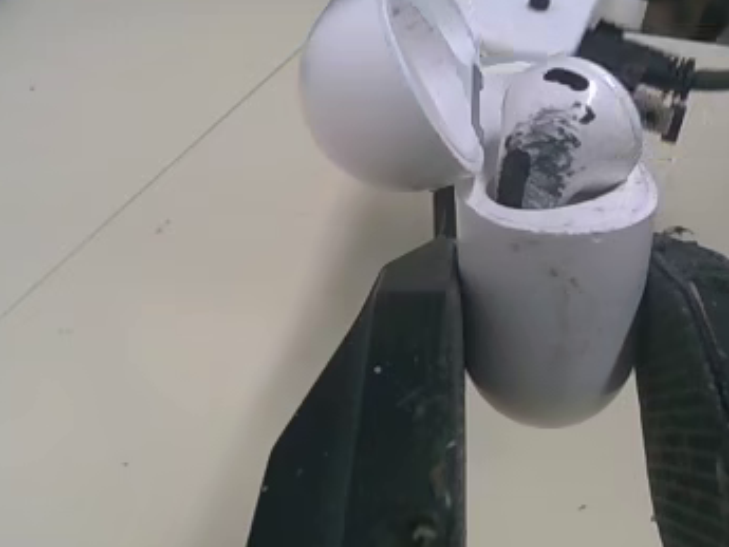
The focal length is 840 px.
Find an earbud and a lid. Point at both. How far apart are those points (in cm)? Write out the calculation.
Earbud: at (571, 144), depth ≈ 7.9 cm
Lid: at (387, 55), depth ≈ 8.4 cm
Offset across the image ≈ 2.0 cm
Depth offset = 8.4 − 7.9 = 0.5 cm
Distance = √(offset across the image² + depth offset²) = √(2.0² + 0.5²) = 2.1 cm
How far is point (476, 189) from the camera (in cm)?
8.1
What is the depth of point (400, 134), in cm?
8.6
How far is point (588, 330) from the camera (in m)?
0.080
